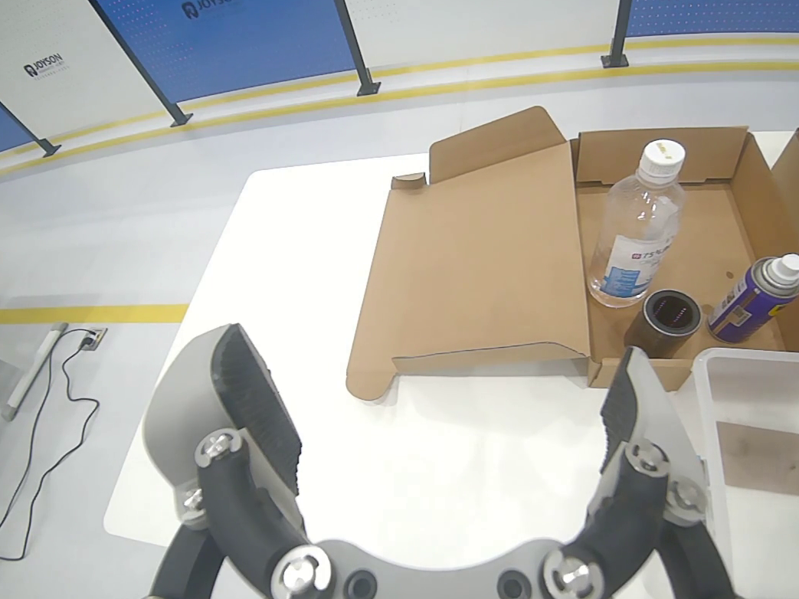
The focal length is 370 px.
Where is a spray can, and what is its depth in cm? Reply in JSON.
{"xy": [776, 280], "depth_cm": 29.4}
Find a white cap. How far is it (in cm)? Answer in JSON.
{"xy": [663, 157], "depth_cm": 27.1}
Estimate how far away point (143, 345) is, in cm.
156.0
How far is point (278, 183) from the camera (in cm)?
63.9
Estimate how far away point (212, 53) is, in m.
2.21
